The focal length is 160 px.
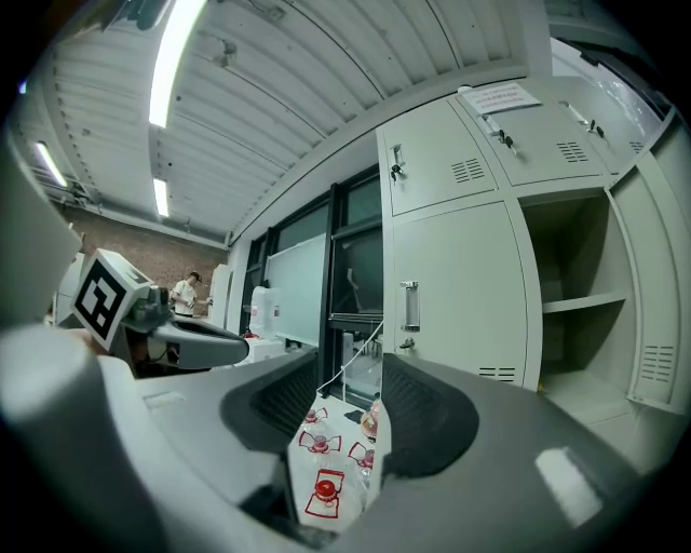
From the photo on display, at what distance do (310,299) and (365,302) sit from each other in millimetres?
666

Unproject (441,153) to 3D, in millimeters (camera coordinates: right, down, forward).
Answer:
(244, -317, 338)

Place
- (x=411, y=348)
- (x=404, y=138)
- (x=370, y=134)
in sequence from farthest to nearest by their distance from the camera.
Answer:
(x=370, y=134) > (x=404, y=138) > (x=411, y=348)

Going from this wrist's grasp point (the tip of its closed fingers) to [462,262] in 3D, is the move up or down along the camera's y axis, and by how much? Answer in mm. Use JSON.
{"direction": "up", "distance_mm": 74}

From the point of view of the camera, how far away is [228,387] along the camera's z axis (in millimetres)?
40

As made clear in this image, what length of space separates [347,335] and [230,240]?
398.3cm

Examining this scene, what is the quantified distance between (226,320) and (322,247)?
2.81 meters

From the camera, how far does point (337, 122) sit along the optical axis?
1259mm

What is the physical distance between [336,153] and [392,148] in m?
1.27

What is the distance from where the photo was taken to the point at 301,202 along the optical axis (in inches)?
85.60

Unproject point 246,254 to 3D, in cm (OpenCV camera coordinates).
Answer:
(-229.6, -44.2, 330.6)

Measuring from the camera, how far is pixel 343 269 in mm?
1598

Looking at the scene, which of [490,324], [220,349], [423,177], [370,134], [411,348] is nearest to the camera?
[220,349]

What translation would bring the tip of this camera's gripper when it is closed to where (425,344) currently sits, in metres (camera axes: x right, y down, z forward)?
(0.162, 0.088, 0.188)

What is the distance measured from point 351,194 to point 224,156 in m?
1.72

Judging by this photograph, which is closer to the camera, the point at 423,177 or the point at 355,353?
the point at 423,177

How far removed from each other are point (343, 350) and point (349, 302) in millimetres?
467

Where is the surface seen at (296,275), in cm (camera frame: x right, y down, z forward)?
(-67.9, 2.6, 205.6)

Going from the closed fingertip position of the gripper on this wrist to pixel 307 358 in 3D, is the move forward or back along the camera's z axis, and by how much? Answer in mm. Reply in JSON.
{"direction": "back", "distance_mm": 18}

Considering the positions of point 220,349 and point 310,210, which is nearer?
point 220,349

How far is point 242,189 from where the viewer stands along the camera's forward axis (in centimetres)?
215.6

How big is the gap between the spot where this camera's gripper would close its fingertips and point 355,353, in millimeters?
1498

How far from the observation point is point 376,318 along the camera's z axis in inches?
45.49

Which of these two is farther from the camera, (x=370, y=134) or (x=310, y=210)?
(x=310, y=210)

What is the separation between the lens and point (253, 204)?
8.480 ft

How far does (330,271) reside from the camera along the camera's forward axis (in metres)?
1.52

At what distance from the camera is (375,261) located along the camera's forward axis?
142.1 centimetres
